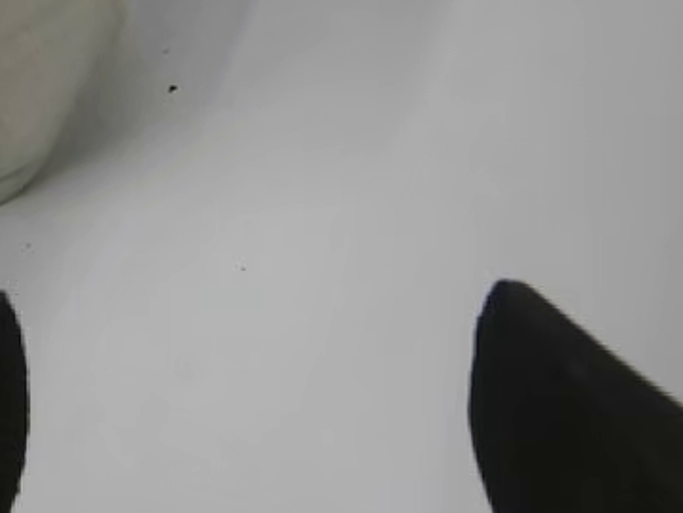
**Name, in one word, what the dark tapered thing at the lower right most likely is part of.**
Gripper

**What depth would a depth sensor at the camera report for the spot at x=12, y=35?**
around 0.281 meters

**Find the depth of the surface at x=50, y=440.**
around 0.329 meters

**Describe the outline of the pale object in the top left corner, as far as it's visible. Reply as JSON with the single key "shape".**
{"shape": "rounded"}

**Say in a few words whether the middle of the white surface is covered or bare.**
Mostly bare

